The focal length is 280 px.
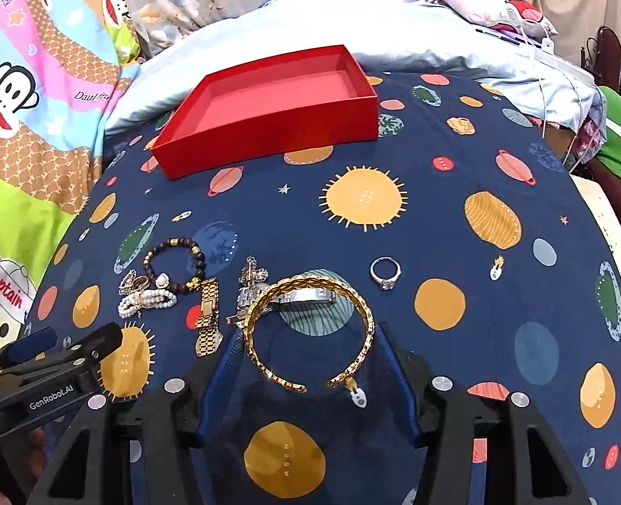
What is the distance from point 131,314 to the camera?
0.20m

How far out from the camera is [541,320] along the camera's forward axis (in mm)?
137

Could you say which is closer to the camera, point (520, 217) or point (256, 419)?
point (256, 419)

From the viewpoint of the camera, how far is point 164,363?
171mm

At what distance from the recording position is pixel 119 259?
240 mm

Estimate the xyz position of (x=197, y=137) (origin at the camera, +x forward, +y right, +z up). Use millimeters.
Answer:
(250, -113, 116)

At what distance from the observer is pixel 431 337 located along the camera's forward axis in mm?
152

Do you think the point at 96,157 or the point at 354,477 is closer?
the point at 354,477

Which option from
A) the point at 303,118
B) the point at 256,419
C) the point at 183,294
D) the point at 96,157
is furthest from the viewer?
the point at 96,157

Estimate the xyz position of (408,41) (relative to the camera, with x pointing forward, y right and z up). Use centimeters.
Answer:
(39.4, 18.4, 40.0)

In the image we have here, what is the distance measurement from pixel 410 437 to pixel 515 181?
0.25 m

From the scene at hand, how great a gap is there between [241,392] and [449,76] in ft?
1.70

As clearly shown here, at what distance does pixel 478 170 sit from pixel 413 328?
168 millimetres

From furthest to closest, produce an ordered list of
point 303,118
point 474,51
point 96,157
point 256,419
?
point 96,157 → point 474,51 → point 303,118 → point 256,419

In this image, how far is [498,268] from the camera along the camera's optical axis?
166 mm

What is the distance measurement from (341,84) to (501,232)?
1.016ft

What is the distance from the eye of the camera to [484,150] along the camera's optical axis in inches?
9.34

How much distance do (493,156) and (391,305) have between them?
0.20 m

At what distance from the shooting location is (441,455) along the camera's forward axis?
0.146 feet

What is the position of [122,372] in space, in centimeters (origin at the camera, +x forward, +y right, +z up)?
(17.0, -15.0, -9.4)

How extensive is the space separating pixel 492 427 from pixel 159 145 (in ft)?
1.11

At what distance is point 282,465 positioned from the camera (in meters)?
0.12

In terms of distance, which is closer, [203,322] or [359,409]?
[359,409]
